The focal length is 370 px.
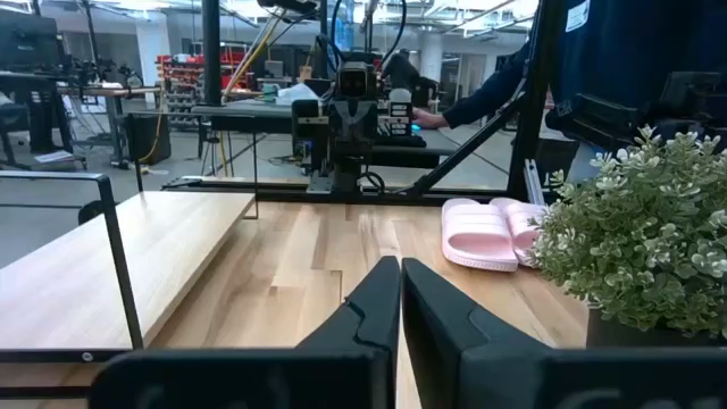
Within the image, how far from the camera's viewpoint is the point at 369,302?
0.075 metres

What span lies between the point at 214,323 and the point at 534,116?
67.8 centimetres

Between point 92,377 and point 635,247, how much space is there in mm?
413

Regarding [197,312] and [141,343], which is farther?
[197,312]

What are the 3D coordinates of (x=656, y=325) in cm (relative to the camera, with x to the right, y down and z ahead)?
(19.7, 8.0, 24.8)

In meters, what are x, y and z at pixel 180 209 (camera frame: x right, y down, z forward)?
(-0.292, 0.003, 0.573)

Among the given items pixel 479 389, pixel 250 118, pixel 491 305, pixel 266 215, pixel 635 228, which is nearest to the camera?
pixel 479 389

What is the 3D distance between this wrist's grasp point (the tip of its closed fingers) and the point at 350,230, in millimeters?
519

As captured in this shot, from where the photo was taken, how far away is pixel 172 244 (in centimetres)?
46.0

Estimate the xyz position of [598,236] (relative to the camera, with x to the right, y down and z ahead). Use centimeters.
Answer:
(16.2, 2.0, 25.6)

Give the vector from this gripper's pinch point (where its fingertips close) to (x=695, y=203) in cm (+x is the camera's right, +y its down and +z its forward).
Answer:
(19.1, -2.2, 11.3)

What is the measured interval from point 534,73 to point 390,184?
0.361m

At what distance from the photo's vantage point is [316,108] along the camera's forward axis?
752 mm

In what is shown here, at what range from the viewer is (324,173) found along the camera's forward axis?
0.843 metres

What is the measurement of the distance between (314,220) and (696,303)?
52.8 cm

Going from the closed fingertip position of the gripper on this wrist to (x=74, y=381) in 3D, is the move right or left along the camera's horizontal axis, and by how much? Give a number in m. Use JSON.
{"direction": "left", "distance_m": 0.243}

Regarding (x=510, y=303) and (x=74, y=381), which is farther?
(x=510, y=303)

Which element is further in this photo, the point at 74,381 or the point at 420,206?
the point at 420,206

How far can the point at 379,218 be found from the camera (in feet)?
2.211

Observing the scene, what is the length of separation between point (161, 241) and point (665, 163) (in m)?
0.518

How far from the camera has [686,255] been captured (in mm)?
228

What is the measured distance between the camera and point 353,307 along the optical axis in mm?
73

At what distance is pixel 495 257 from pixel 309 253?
0.261 meters

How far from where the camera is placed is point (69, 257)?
423mm

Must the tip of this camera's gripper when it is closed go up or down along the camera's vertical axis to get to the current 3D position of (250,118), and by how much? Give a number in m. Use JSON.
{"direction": "up", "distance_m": 0.274}

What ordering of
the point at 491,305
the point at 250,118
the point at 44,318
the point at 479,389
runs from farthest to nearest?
1. the point at 250,118
2. the point at 491,305
3. the point at 44,318
4. the point at 479,389

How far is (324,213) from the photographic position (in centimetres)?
69.7
